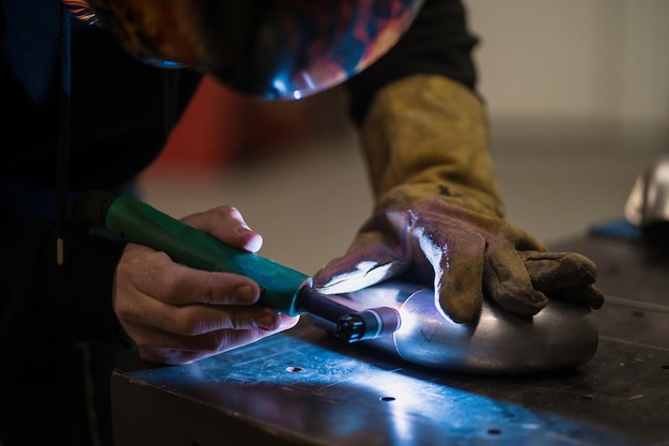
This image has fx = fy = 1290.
What depth does the camera see the glove cuff at? 0.991 meters, roughly.
What's the z-distance of the leather welding glove at 447,212 from the camera? It's roughly 0.871 meters from the lens.
Find the distance between the welding torch and the camera. The welding torch sits about 0.776 meters away.
quick check: point 25,312 or point 240,60 closer to cam? That would be point 240,60.
From where the camera stands, is point 269,63 or point 3,324 closer? Point 269,63 is closer to the camera.
Checking: how far is the leather welding glove at 447,212 from the glove cuff at 430,145? Looks like 0.131 meters.
